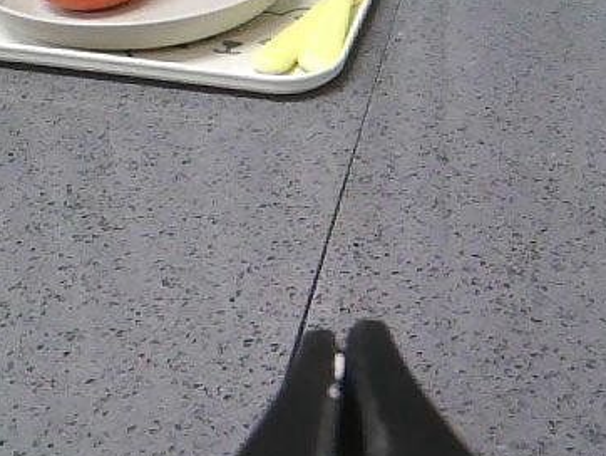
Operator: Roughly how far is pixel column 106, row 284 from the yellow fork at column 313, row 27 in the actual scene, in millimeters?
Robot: 216 mm.
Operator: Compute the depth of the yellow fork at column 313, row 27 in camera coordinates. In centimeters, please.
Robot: 47.3 cm.
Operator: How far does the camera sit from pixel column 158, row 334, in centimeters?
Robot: 30.7 cm.
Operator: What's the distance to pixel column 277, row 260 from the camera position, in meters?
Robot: 0.336 m.
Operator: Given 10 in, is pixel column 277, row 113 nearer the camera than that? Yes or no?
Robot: No.
